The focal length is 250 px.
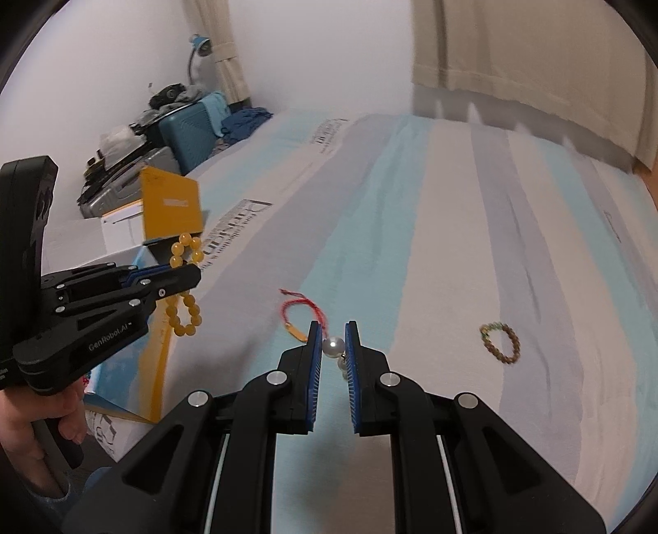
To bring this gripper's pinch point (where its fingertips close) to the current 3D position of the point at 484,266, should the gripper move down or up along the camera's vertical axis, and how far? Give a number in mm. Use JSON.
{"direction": "up", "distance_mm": 38}

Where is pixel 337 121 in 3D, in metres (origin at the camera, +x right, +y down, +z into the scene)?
(0.003, -0.573, 0.879)

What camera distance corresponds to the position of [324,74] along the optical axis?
87.9cm

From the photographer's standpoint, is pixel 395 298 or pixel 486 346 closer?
pixel 486 346

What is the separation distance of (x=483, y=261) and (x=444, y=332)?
16.3 centimetres

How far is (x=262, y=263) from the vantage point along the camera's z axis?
1.357ft

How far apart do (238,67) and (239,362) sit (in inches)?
51.43

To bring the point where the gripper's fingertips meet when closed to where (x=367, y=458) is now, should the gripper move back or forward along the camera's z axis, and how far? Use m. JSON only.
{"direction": "forward", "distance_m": 0.071}

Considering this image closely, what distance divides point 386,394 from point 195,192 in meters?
0.560

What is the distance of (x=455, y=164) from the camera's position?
24.15 inches

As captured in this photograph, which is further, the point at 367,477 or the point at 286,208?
the point at 286,208

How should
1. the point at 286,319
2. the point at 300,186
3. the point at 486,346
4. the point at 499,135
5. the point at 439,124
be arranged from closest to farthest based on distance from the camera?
1. the point at 486,346
2. the point at 286,319
3. the point at 300,186
4. the point at 499,135
5. the point at 439,124

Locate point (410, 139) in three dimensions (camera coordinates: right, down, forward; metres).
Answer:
(0.246, -0.423, 0.737)

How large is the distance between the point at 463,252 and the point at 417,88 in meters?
0.838

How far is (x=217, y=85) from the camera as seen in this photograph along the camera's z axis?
0.902m

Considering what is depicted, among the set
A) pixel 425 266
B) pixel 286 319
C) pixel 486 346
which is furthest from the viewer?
pixel 425 266

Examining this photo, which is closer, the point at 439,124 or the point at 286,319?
the point at 286,319

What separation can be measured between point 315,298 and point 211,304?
16.5cm

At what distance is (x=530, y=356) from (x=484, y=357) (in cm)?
7.2

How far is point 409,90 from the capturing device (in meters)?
0.830

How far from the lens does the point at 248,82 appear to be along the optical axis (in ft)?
3.225

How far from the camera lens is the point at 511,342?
10.21 inches

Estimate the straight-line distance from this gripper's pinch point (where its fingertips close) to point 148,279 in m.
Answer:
0.127

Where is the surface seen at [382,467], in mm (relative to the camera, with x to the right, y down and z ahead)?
(46, 199, 191)

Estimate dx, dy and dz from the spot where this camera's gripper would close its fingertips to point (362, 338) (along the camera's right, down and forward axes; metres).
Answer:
(0.030, 0.050, 0.171)

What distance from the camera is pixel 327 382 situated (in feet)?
0.867

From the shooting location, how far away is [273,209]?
0.538 metres
